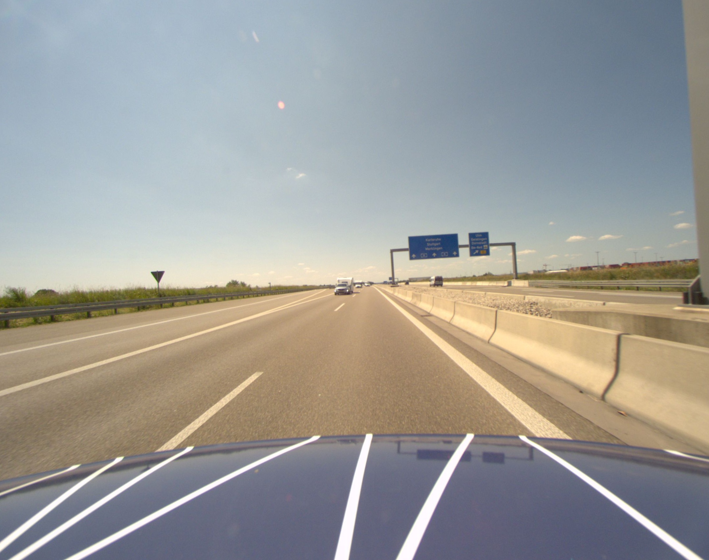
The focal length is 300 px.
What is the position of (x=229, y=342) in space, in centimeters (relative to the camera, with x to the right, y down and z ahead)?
(-372, 188, 920)

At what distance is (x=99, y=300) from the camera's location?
2274cm

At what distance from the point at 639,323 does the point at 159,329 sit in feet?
49.3

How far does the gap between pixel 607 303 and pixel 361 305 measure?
47.0 feet

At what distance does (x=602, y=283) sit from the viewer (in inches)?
1086

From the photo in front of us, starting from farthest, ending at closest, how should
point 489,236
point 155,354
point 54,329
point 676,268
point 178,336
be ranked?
point 489,236
point 676,268
point 54,329
point 178,336
point 155,354

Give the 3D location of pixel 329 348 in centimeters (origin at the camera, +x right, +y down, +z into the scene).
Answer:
(-61, 175, 763)

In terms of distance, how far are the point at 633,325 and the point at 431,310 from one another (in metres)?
10.3

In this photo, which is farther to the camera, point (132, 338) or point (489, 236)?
point (489, 236)

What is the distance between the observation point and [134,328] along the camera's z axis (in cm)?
1324

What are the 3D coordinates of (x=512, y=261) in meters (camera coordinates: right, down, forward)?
(28.63, -3.29, 52.21)

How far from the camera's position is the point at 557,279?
4024cm

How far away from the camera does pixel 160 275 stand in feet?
90.0

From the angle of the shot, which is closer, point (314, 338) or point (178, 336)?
point (314, 338)

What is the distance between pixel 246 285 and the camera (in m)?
52.4

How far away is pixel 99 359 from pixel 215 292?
1352 inches

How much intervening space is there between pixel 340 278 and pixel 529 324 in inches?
1570

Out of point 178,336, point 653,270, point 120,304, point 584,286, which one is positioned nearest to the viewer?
point 178,336

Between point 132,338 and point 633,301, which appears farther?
point 633,301

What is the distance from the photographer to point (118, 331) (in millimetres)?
12646

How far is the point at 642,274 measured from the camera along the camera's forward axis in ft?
88.2

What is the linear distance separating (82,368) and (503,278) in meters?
62.7

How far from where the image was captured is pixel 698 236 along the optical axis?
130 inches
